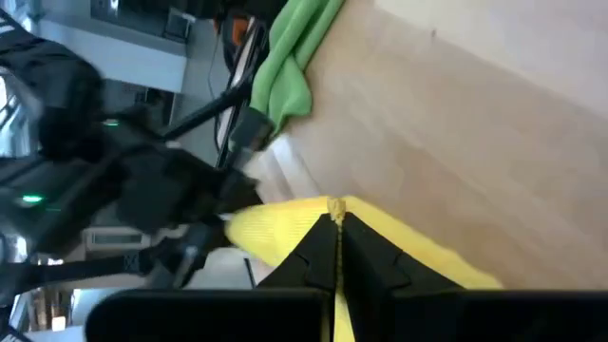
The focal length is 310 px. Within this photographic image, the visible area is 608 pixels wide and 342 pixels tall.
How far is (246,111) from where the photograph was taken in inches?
9.98

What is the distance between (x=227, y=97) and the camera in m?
0.558

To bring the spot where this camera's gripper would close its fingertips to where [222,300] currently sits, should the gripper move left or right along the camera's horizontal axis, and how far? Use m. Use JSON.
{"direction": "left", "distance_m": 0.020}

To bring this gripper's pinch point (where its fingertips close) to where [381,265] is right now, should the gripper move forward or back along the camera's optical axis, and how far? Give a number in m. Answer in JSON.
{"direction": "back", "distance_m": 0.042}

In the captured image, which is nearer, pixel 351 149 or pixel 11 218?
pixel 11 218

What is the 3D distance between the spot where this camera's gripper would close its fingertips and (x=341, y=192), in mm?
215

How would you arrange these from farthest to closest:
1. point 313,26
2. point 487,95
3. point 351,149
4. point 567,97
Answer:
point 313,26 → point 351,149 → point 487,95 → point 567,97

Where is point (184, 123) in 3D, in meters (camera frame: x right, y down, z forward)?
(-0.218, -0.090, 0.556)

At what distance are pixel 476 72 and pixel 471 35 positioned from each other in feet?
0.090

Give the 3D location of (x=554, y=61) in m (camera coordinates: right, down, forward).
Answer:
(0.134, -0.060, 0.164)

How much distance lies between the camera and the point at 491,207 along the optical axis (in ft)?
0.613

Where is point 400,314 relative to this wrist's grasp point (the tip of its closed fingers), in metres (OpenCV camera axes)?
(0.006, 0.006, -0.057)

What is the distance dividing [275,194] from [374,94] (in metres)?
0.232

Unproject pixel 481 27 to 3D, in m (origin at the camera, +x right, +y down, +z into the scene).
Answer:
(0.117, -0.097, 0.203)

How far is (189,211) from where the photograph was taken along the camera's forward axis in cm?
24.9

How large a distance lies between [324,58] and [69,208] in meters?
0.298

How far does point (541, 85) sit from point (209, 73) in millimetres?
4269

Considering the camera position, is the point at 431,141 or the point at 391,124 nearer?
the point at 431,141

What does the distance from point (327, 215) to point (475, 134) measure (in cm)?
14.7

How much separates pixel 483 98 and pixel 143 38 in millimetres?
5768

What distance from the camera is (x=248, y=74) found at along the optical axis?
0.536 metres

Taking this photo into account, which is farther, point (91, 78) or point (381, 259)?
point (91, 78)

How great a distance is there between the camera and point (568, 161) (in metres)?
0.155

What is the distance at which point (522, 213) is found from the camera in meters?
0.171

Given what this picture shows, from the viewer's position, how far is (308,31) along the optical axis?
0.385 metres

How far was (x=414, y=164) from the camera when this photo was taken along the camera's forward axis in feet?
0.792

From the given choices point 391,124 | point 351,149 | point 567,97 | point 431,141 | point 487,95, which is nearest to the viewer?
point 567,97
